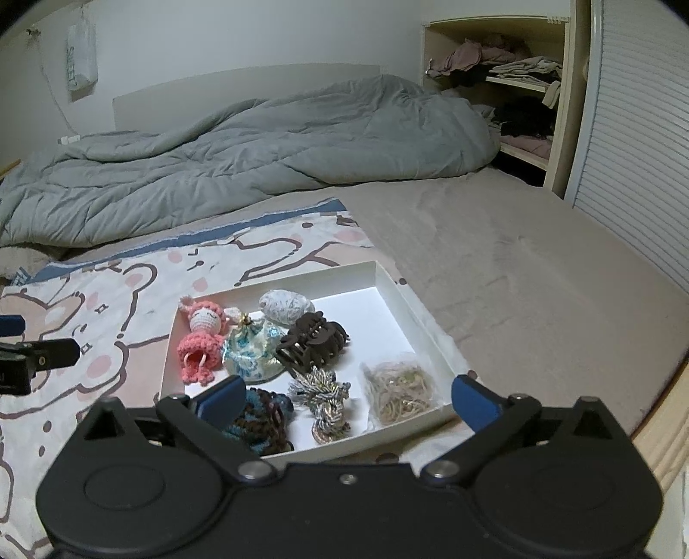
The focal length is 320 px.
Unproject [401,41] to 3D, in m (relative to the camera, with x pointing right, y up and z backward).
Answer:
(0.231, 1.194, -1.118)

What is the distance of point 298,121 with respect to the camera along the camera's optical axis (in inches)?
39.01

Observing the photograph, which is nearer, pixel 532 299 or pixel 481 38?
pixel 532 299

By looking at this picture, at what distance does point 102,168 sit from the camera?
2.502ft

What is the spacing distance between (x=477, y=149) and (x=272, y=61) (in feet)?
2.931

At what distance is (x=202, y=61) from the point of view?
0.917 m

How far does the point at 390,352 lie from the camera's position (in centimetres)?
41.2

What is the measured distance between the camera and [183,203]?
762 millimetres

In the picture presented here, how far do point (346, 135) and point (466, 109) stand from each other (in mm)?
454

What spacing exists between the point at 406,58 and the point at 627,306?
138.2 cm

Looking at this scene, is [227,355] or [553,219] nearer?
[227,355]

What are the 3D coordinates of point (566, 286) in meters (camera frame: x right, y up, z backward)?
(0.426, 0.024, -0.533)

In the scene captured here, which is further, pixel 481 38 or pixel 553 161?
pixel 481 38

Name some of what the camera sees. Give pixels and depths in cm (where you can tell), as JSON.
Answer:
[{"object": "grey yarn ball", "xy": [287, 305], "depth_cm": 43.1}, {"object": "pink crochet doll", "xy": [203, 340], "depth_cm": 37.3}, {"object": "blue-white pouch", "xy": [252, 348], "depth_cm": 38.7}, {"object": "braided cord", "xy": [323, 400]}, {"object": "cartoon-bear cloth", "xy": [108, 301], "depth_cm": 49.8}, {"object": "slatted door", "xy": [637, 151]}]

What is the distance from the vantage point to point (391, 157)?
91.8cm

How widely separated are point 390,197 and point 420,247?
263mm

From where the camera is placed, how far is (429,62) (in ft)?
3.931

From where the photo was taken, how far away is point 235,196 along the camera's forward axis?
0.808m
